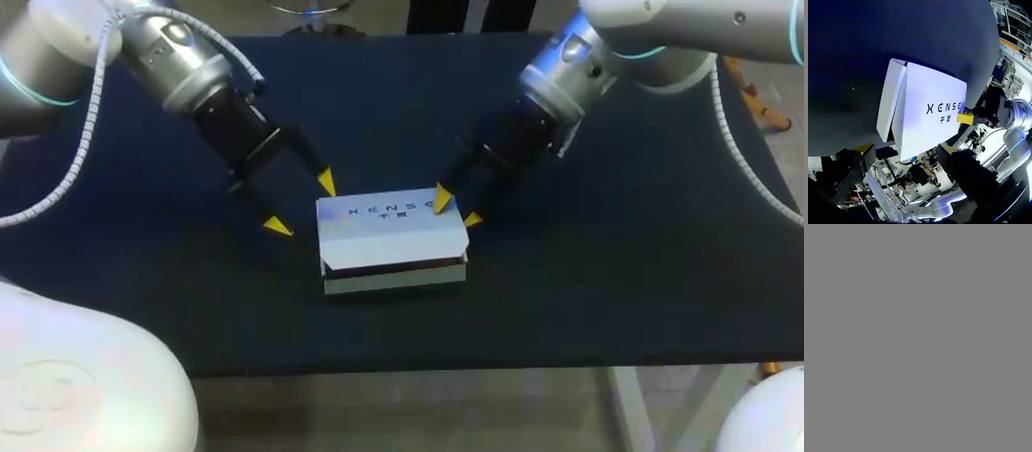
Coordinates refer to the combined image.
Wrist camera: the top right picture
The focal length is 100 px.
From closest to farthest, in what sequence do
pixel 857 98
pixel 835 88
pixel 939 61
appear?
pixel 835 88 → pixel 857 98 → pixel 939 61

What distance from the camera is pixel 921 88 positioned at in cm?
12.3

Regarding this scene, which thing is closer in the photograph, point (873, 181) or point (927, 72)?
point (927, 72)

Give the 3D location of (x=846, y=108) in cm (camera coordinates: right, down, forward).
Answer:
(-11.4, -0.5, 12.4)

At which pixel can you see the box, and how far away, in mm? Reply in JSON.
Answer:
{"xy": [920, 114], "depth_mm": 134}

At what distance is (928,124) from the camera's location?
0.154m

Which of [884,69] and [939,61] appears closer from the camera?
[884,69]

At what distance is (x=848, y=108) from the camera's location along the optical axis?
0.126 m

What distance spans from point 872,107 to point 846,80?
0.068 metres

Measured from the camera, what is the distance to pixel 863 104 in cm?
14.2

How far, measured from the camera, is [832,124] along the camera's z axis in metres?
0.118

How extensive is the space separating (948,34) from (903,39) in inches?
4.06

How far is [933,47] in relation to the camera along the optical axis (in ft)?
0.500

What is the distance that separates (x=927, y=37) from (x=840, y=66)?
140 millimetres

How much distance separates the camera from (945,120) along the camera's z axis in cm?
18.8

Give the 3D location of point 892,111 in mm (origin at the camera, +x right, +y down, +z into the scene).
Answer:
(-37, -1, 131)

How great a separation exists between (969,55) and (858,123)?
33.9 centimetres

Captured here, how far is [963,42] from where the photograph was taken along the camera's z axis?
186mm
